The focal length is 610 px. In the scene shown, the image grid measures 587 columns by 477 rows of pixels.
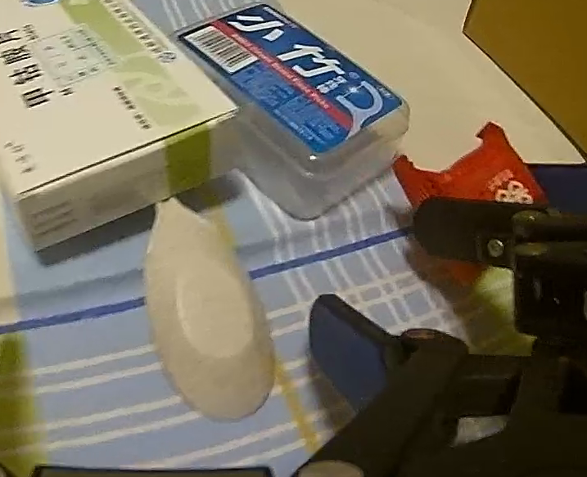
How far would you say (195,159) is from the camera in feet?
0.585

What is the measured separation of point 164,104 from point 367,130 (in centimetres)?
6.7

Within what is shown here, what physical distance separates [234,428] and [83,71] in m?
0.118

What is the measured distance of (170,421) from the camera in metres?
0.157

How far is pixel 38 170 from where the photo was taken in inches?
6.27

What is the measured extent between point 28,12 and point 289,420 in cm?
16.4

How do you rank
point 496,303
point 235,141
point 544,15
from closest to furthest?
point 235,141
point 496,303
point 544,15

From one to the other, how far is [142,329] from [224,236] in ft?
0.141

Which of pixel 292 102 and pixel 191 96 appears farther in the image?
pixel 292 102

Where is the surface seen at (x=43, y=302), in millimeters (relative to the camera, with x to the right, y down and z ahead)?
(-72, 20, 168)

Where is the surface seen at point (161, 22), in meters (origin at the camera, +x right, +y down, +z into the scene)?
(-0.058, -0.098, 0.262)

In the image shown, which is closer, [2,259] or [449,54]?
[2,259]

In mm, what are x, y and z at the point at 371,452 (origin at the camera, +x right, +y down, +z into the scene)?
(11, 26, 73)

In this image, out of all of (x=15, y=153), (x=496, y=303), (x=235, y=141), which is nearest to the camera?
(x=15, y=153)

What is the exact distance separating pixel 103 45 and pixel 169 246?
7.2 centimetres

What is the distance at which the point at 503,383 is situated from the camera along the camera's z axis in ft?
0.309

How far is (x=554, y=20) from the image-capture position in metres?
0.253

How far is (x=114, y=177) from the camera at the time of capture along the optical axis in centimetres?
16.5

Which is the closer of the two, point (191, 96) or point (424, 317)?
point (191, 96)

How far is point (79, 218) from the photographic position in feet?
0.550

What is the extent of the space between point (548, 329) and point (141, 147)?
0.381ft

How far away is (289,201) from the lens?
0.204 metres

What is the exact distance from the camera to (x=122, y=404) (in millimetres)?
157
